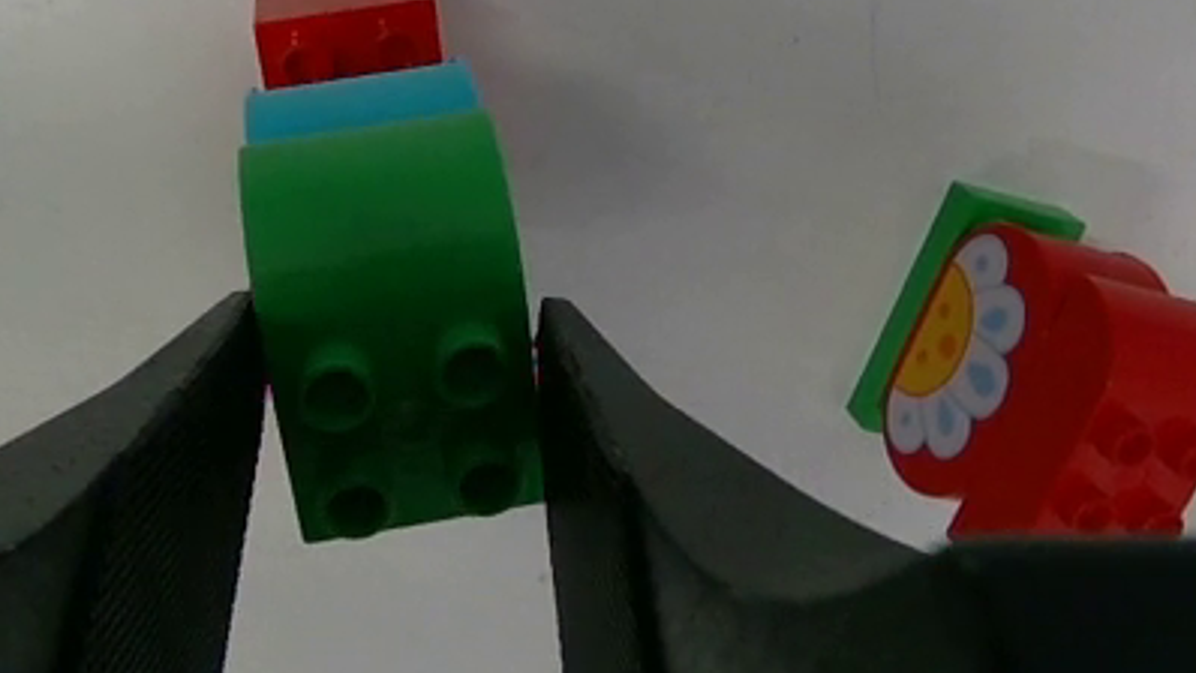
The width across the green brick at 383,250 works out to 3.0 cm.
The longest measurement of the green brick at 383,250 is around 4.8 cm.
The green brick at 383,250 lies at roughly 13.4 cm from the camera.
